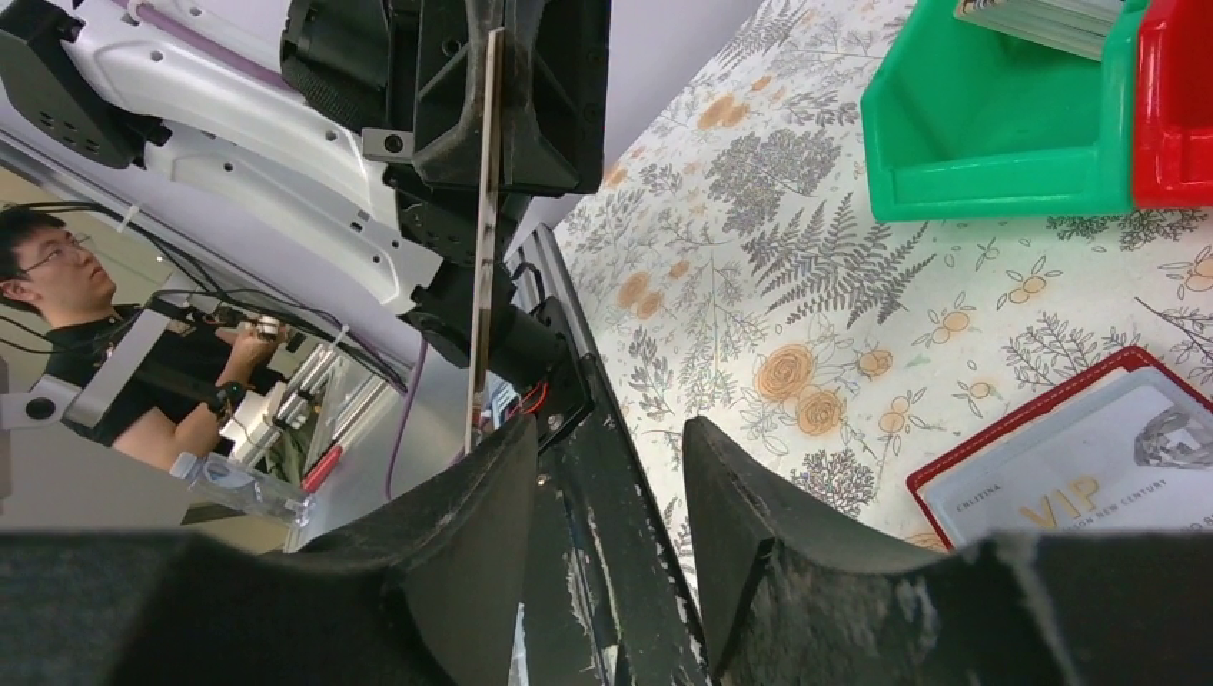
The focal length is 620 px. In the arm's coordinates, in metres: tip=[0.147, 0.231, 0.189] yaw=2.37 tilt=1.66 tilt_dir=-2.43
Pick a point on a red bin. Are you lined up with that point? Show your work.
Red bin: pixel (1173, 107)
Spot straight below the gripper: (941, 645)
Offset right in the image ≈ 0.167 m
Offset up in the image ≈ 0.131 m
Image right, in the arm's axes = (cos(yaw), sin(yaw)) = (cos(2.37), sin(2.37)) = (-0.717, 0.697)
Image up, in the arm's axes = (-sin(yaw), cos(yaw)) = (-0.697, -0.717)
Move = offset right × image right + offset up × image up = 0.167 × (-0.717, 0.697) + 0.131 × (-0.697, -0.717) = (-0.211, 0.022) m
New position = tip + move = (0.147, 0.231) + (-0.211, 0.022) = (-0.064, 0.253) m
Length of the move = √((-0.211)² + 0.022²) = 0.212 m
Lined up (within 0.02 m)? 0.212 ≥ 0.02, so no
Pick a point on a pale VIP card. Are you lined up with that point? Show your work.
Pale VIP card: pixel (1105, 468)
Spot straight below the gripper: (941, 645)
Offset right in the image ≈ 0.080 m
Offset up in the image ≈ 0.036 m
Image right, in the arm's axes = (cos(yaw), sin(yaw)) = (cos(2.37), sin(2.37)) = (-0.717, 0.697)
Image up, in the arm's axes = (-sin(yaw), cos(yaw)) = (-0.697, -0.717)
Move = offset right × image right + offset up × image up = 0.080 × (-0.717, 0.697) + 0.036 × (-0.697, -0.717) = (-0.082, 0.030) m
New position = tip + move = (0.147, 0.231) + (-0.082, 0.030) = (0.065, 0.261) m
Length of the move = √((-0.082)² + 0.030²) = 0.087 m
Lined up (within 0.02 m)? 0.087 ≥ 0.02, so no
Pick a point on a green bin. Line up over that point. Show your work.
Green bin: pixel (996, 113)
Spot straight below the gripper: (941, 645)
Offset right in the image ≈ 0.140 m
Offset up in the image ≈ 0.258 m
Image right, in the arm's axes = (cos(yaw), sin(yaw)) = (cos(2.37), sin(2.37)) = (-0.717, 0.697)
Image up, in the arm's axes = (-sin(yaw), cos(yaw)) = (-0.697, -0.717)
Move = offset right × image right + offset up × image up = 0.140 × (-0.717, 0.697) + 0.258 × (-0.697, -0.717) = (-0.280, -0.087) m
New position = tip + move = (0.147, 0.231) + (-0.280, -0.087) = (-0.133, 0.144) m
Length of the move = √((-0.280)² + (-0.087)²) = 0.293 m
Lined up already (within 0.02 m)? 0.293 ≥ 0.02, so no
